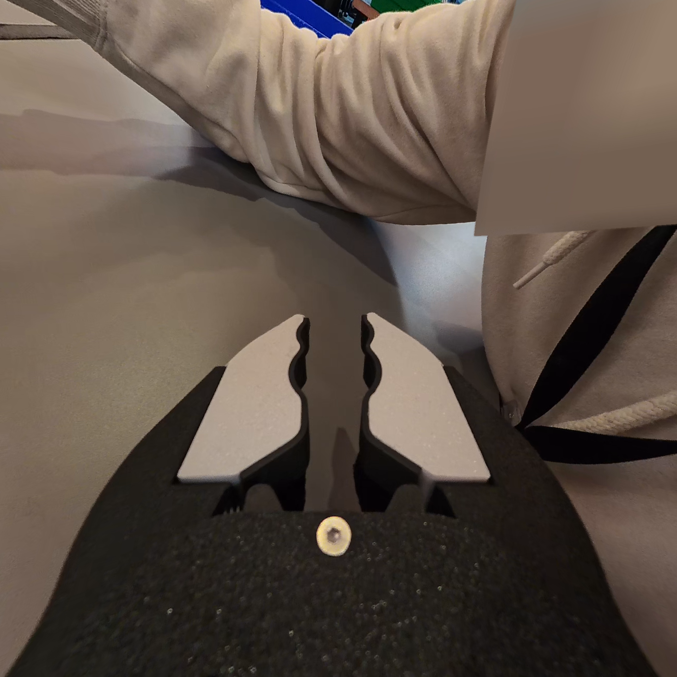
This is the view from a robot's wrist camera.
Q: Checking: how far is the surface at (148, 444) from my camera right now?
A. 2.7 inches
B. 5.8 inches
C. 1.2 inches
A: A.
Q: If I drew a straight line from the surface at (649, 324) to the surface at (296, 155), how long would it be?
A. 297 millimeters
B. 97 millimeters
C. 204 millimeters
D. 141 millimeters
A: A.
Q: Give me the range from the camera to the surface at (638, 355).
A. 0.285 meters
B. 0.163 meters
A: B.
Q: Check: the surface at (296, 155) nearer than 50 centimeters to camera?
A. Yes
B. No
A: A.
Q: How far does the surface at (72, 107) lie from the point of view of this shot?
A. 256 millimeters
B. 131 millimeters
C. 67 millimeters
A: A.
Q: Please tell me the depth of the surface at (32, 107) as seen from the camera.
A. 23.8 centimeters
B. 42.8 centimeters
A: A.
